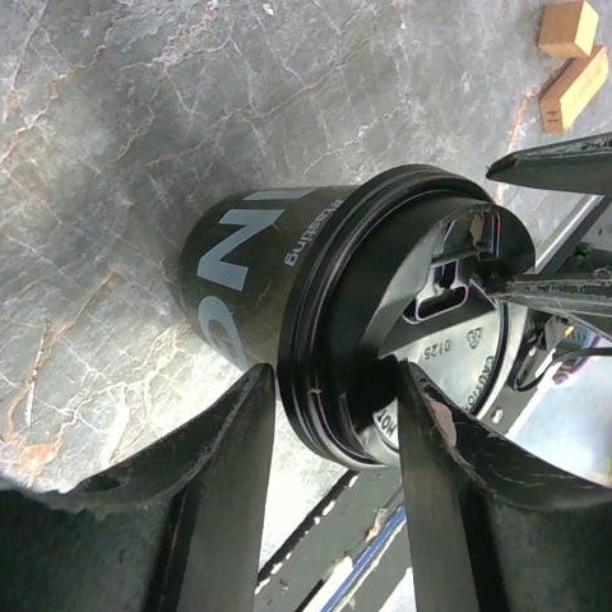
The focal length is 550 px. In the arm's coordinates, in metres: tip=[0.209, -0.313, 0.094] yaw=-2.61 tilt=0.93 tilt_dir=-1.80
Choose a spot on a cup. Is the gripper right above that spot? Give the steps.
Cup: at (263, 273)
Spot straight below the gripper: (332, 376)
Error right in the picture ≈ -0.006 m
Error up in the picture ≈ 0.026 m
Picture right, in the arm's axes = (cos(yaw), sin(yaw)) = (cos(-2.61), sin(-2.61)) = (-0.862, -0.507)
Picture up, in the arm's axes = (-sin(yaw), cos(yaw)) = (0.507, -0.862)
Move = error right · picture right + error up · picture up = -0.006 · (-0.862, -0.507) + 0.026 · (0.507, -0.862) = (0.018, -0.019) m
New position = tip + move = (0.209, -0.313) + (0.018, -0.019) = (0.227, -0.332) m
Distance to move = √(0.018² + (-0.019)²) = 0.026 m
Lined up (within 0.02 m)? 0.026 ≥ 0.02, so no
